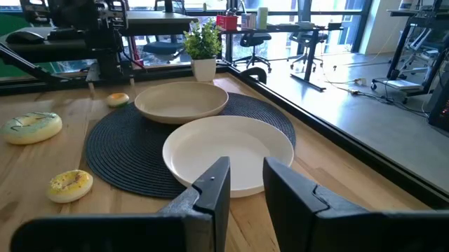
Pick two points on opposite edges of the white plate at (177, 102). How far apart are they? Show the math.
Real size: about 19.5 cm
Edge pixels: (135, 102), (226, 102)
Apparent size = 226 - 135 = 91 px
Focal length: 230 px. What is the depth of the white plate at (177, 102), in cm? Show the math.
Depth = focal length * real size / apparent size = 230 * 19.5 / 91 = 49.3 cm
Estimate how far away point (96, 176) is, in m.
0.319
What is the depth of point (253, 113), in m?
0.496
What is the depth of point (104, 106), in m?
0.526
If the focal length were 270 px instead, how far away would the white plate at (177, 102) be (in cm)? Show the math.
Depth = focal length * real size / apparent size = 270 * 19.5 / 91 = 57.9 cm
